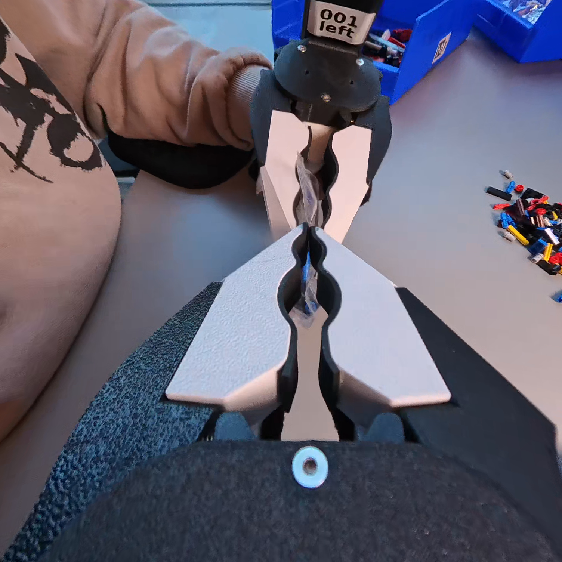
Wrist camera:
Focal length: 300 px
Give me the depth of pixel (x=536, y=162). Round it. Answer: 12 inches or so.
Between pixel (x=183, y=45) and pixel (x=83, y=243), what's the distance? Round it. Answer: Somewhere around 8 inches.
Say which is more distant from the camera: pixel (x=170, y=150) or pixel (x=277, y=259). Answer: Pixel (x=170, y=150), by depth.
